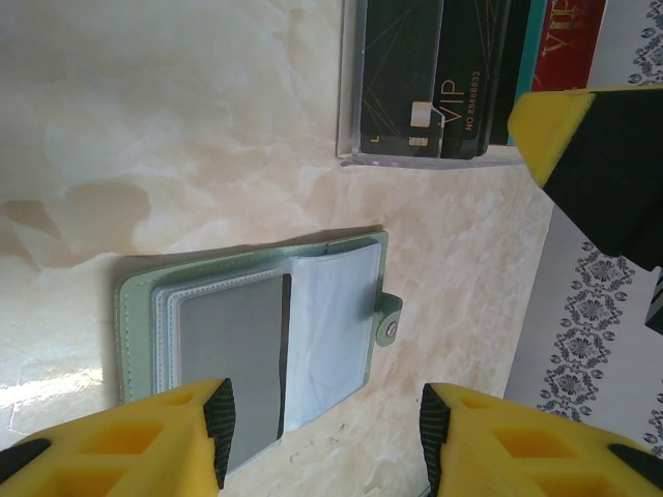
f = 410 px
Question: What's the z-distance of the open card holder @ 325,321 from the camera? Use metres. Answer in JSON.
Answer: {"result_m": 0.206}

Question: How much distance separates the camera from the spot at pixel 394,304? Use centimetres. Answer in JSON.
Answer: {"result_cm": 24.6}

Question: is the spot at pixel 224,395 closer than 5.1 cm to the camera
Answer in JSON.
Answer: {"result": false}

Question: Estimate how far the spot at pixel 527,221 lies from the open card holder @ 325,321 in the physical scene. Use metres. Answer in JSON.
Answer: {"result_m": 0.373}

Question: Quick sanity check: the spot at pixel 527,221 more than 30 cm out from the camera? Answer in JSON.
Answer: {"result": true}

